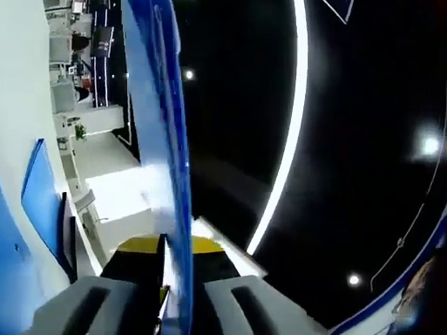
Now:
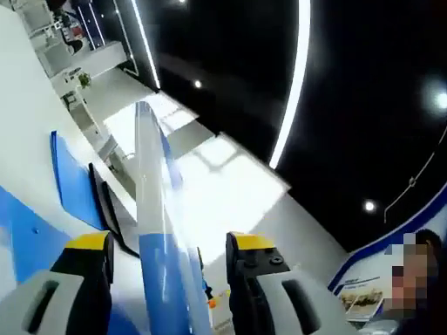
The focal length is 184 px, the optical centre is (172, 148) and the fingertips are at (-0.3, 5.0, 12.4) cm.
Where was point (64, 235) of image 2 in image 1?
[9, 218]
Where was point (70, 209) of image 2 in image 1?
[28, 213]
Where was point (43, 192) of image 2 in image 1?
[9, 160]
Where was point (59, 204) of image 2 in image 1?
[19, 192]
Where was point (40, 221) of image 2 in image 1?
out of view
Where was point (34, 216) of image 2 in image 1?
out of view
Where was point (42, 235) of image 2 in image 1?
out of view
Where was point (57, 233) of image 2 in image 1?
[2, 204]
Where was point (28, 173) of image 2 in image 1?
[6, 136]
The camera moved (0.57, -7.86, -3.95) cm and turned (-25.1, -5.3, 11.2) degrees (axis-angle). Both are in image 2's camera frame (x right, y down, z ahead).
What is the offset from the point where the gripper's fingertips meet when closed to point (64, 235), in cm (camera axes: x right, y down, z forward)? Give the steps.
Match in image 1: (9, 218)
Lens distortion: significant, but it mostly cancels in the depth
Without the rotation = (9, 218) rotated by (25.1, 5.3, -11.2) degrees = (56, 157)
Shift in y = 157 - 235 = -78 px
Pixels from centre = 157 - 148 = 9 px
Depth = (focal length * move down - pixels from centre * move ahead) / shift = (184 * (-7.86) - 9 * (-3.95)) / (-78) = (-1446.24 - (-35.55)) / (-78) = -1410.69 / (-78) = 18.1 cm
Right of the camera ~ -13.4 cm
Down from the camera ~ 10.9 cm
From the fingertips = (right, down, depth) - fingertips = (-13.4, 10.9, 18.1) - (-0.3, 5.0, 12.4) = (-13.1, 5.9, 5.7) cm
Between the fingers? no
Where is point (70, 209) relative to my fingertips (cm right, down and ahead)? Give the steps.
Match in image 1: (28, 213)
Lens distortion: too large to triangulate
Estimated depth ~ 29.1 cm
Right of the camera ~ -18.9 cm
Down from the camera ~ 11.5 cm
From the fingertips = (right, down, depth) - fingertips = (-18.9, 11.5, 29.1) - (-0.3, 5.0, 12.4) = (-18.6, 6.5, 16.7) cm
Between the fingers? no
